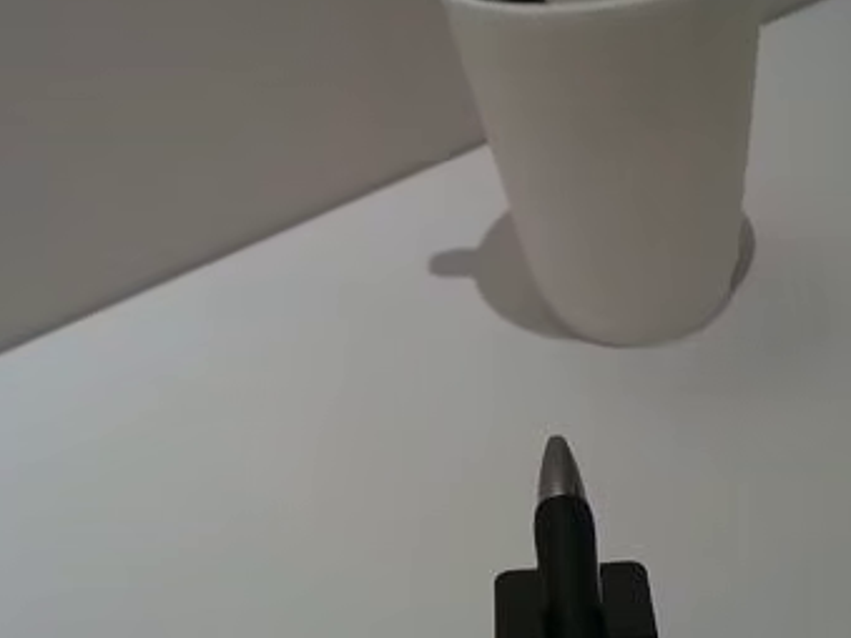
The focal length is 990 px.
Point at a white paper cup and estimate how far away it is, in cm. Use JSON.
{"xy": [616, 86], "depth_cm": 22.4}
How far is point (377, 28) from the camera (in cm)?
34.9
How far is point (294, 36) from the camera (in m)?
0.33
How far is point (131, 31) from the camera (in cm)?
30.6
